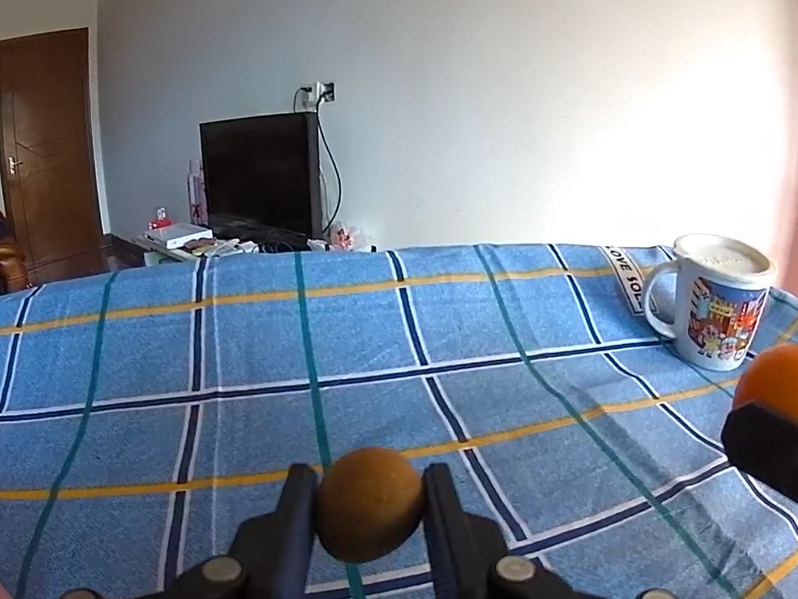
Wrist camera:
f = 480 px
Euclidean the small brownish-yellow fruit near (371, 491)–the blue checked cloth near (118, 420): 23 centimeters
